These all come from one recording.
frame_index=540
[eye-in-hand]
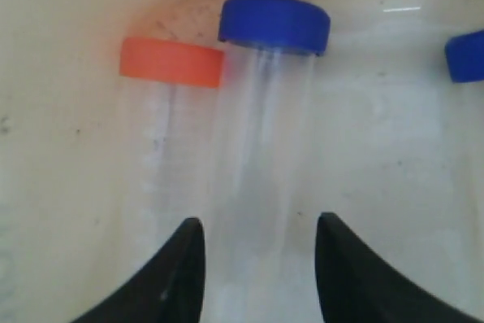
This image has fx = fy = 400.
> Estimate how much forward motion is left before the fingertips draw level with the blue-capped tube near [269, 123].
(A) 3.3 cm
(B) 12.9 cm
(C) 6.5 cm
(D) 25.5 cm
A
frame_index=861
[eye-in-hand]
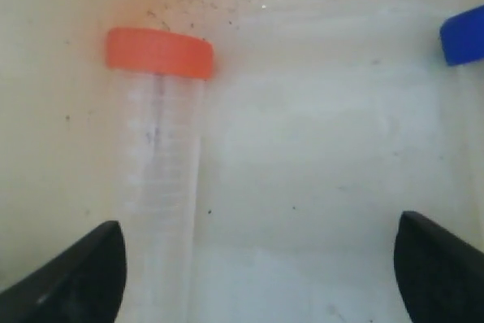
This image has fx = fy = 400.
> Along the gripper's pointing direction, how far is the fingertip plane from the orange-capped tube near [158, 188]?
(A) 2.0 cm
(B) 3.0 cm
B
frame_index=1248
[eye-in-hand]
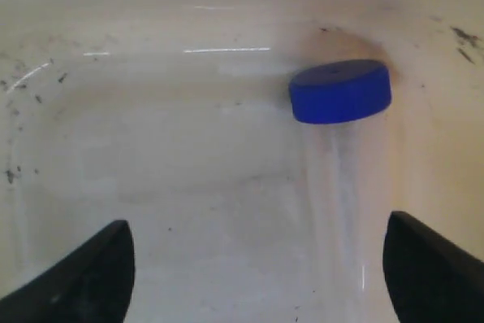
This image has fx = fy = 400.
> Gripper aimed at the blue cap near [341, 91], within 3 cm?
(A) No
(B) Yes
A
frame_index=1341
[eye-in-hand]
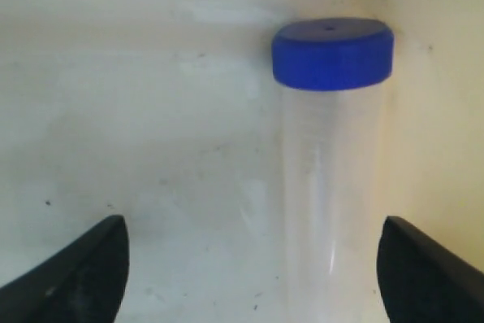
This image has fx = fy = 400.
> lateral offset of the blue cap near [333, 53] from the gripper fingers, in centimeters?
1.9 cm to the right.
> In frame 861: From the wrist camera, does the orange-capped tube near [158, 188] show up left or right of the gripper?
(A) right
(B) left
B
